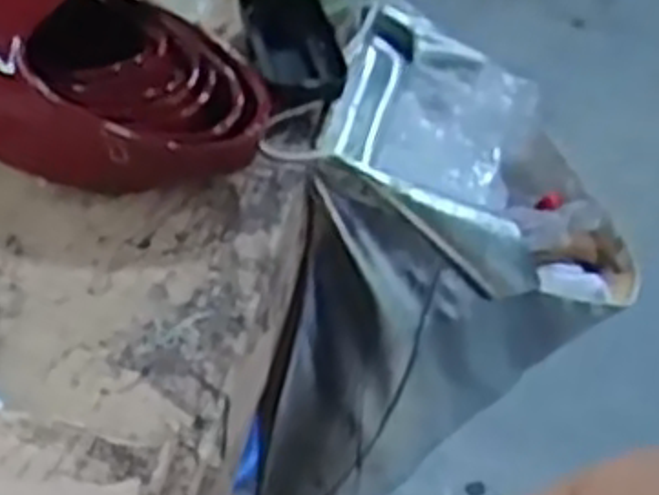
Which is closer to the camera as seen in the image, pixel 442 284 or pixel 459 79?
pixel 442 284

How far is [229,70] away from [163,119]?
5.5 centimetres

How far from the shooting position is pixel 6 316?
0.57 metres

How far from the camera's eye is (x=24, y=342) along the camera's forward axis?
560mm

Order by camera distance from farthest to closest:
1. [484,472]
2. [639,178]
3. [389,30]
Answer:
[639,178] → [484,472] → [389,30]

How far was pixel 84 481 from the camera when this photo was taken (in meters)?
0.48

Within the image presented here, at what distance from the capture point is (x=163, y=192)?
0.63m

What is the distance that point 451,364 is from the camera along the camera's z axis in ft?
2.55

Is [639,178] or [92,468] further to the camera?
[639,178]

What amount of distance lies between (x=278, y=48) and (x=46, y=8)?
16.2 centimetres

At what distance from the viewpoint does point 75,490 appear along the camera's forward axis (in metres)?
0.48

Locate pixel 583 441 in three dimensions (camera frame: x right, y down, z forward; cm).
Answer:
(30.5, 23.2, 142.0)

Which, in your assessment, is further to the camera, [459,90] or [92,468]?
[459,90]

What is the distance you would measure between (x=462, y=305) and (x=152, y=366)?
0.25m

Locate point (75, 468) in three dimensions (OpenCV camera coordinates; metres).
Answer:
(-0.105, 0.091, 0.487)

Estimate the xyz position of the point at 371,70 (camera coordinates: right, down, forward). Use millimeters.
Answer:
(29, -120, 795)

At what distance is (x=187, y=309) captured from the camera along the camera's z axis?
580 millimetres

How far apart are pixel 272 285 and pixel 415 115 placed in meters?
0.23

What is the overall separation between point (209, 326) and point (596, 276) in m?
0.33

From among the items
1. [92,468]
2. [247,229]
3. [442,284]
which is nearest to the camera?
[92,468]

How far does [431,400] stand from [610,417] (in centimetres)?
70.2

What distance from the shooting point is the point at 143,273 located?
592mm

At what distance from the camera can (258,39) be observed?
742 millimetres
